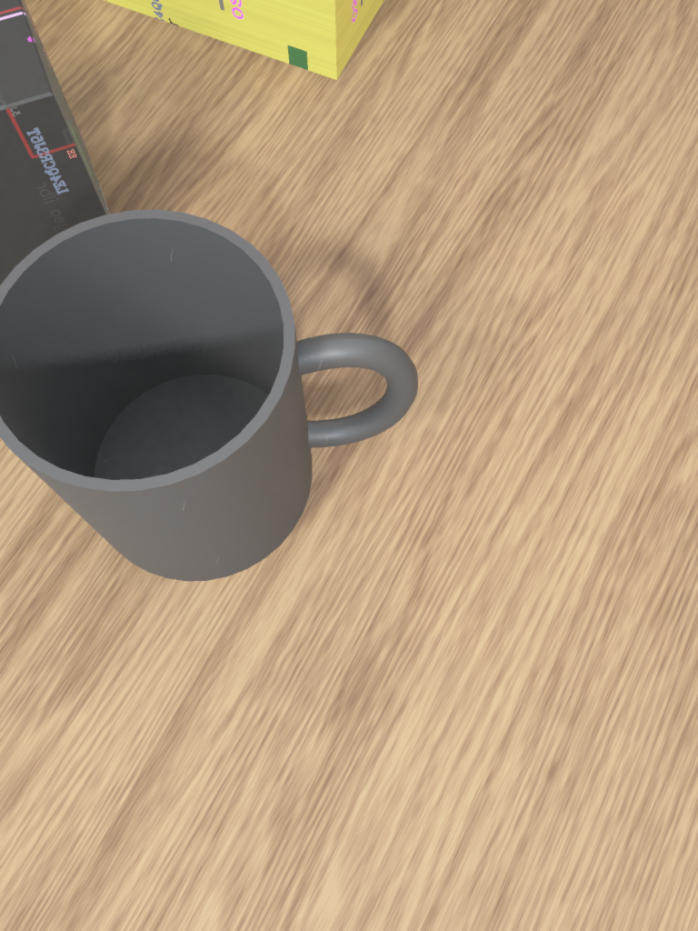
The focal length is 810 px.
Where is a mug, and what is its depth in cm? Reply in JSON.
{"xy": [171, 385], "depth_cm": 31.6}
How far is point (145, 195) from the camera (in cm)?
35.3
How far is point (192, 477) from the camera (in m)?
0.201
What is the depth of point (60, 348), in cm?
25.5
